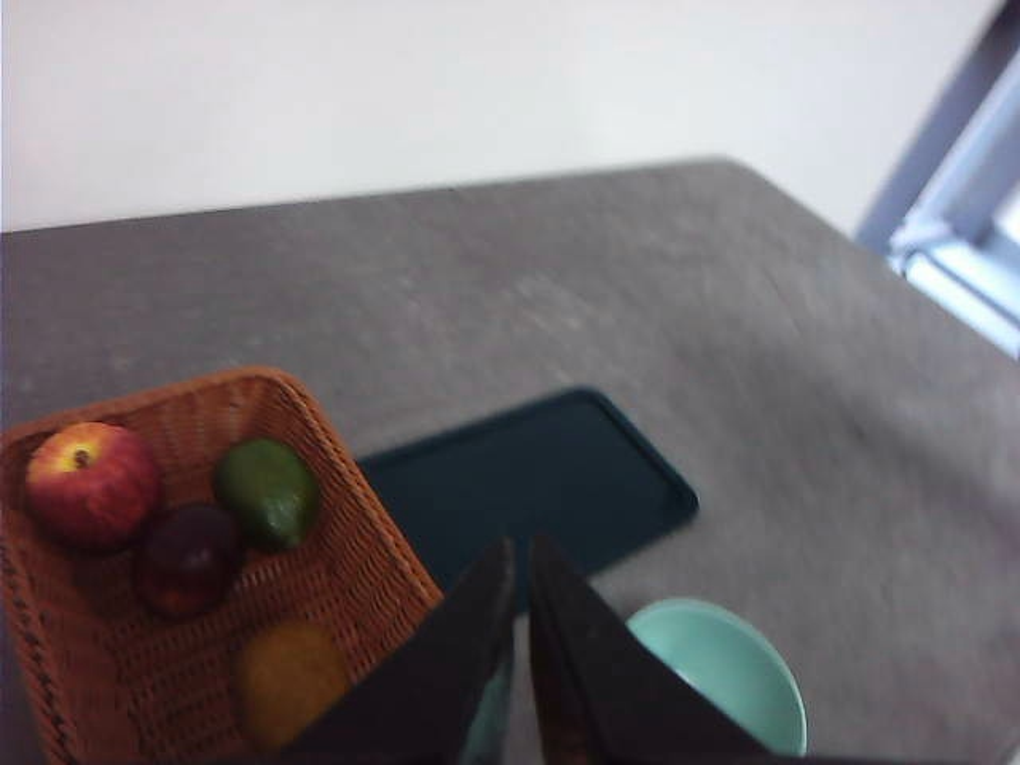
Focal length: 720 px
If you measured straight from the red apple located at (94,480) to the dark purple fruit located at (188,558) with a ruler, what would you get?

~71mm

If you measured straight from the bowl located at (725,678) to the green fruit located at (268,493) with a ruler, what would you get?

~316mm

How far should the jaws open to grab the red apple located at (94,480)?

~72mm

Please report the distance between the lens and the dark purple fruit located at (188,558).

~402mm

camera to the red apple located at (94,480) distance pls

~410mm

Along its longest axis, how long is the green fruit located at (268,493)?

~75mm

